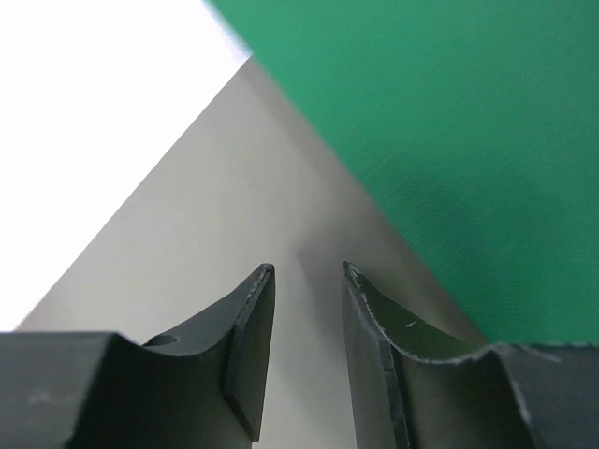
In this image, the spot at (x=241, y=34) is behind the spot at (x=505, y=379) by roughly 15.7 cm.
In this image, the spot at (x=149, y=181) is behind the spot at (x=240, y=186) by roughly 4.2 cm.
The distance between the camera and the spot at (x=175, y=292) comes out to 20.2 cm.
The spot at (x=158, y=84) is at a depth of 19.8 cm.
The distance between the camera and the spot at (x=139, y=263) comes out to 22.3 cm.
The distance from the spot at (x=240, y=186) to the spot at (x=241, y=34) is 7.9 cm.
